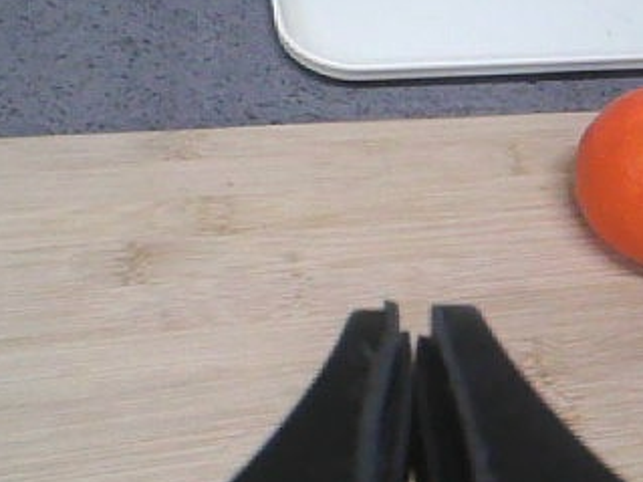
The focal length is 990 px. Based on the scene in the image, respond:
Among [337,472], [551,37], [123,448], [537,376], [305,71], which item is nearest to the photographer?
[337,472]

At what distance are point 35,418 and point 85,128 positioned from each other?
0.450ft

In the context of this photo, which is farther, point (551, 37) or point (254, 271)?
point (551, 37)

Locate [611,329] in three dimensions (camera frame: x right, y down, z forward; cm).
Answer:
(10.5, 3.2, 35.4)

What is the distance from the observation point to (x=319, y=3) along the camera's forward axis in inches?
18.53

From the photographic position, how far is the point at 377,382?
10.1cm

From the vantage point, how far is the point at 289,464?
8.5 cm

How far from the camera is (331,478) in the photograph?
0.08 metres

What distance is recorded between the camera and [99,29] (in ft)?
1.47

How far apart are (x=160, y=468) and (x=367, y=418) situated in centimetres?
22.5

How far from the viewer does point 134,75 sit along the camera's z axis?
431 millimetres

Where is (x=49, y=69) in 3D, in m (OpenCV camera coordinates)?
(-0.115, -0.073, 0.428)

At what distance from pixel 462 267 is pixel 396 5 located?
16.8cm

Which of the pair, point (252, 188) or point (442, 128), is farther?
point (442, 128)

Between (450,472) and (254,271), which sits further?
(254,271)

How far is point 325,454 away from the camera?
0.285 feet

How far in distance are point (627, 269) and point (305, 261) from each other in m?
0.12

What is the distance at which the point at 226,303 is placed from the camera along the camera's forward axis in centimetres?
34.4

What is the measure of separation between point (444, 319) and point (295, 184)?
0.27 metres

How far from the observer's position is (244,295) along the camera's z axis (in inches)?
13.67

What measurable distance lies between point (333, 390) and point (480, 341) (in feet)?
0.06

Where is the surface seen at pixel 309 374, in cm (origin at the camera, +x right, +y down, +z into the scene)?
(-0.4, 4.3, 33.0)

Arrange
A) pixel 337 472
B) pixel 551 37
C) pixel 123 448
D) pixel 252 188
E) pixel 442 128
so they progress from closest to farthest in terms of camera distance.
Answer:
pixel 337 472, pixel 123 448, pixel 252 188, pixel 442 128, pixel 551 37
